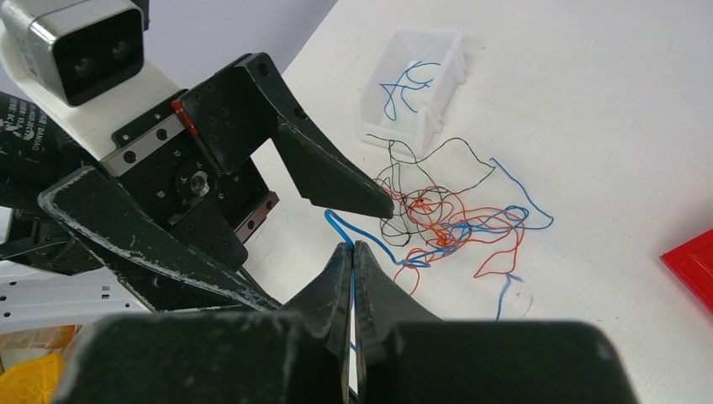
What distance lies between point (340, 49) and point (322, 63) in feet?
0.15

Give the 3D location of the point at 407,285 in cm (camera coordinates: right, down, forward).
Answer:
(6.9, 11.1, 50.1)

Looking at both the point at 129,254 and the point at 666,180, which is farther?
the point at 666,180

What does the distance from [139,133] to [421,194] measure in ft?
1.33

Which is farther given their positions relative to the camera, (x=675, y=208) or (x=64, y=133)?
(x=675, y=208)

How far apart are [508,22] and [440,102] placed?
0.19 meters

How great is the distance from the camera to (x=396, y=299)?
8.6cm

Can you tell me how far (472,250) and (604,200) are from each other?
0.544ft

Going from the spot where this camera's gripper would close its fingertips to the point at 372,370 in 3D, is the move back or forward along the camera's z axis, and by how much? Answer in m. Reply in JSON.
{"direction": "back", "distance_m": 0.101}

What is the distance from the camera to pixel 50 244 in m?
0.26

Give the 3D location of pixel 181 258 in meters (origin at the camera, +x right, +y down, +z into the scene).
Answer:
(-0.079, 0.024, 0.161)

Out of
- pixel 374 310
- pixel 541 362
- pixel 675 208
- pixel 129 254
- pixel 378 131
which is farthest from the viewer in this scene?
pixel 378 131

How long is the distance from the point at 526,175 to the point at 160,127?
0.44 meters

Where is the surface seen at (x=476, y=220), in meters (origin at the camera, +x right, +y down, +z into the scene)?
(0.161, 0.021, 0.490)

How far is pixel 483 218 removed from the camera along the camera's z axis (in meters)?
0.49

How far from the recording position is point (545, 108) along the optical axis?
1.637 feet

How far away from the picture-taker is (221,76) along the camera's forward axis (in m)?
0.20

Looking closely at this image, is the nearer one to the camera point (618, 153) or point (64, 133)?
point (64, 133)

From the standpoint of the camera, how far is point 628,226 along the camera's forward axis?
41.5 centimetres

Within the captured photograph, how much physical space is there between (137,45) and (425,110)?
0.38 meters

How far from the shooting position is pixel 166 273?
157mm

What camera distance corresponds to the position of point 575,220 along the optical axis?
0.44 meters

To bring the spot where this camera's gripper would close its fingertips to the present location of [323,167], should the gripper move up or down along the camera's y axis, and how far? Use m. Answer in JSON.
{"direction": "up", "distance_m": 0.041}

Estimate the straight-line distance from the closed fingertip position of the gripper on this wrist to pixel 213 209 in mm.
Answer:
103

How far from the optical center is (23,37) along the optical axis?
139 mm

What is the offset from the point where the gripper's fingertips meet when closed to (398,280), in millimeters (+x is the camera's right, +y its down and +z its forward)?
(60, 88, 359)

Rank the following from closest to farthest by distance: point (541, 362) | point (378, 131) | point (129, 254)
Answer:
1. point (541, 362)
2. point (129, 254)
3. point (378, 131)
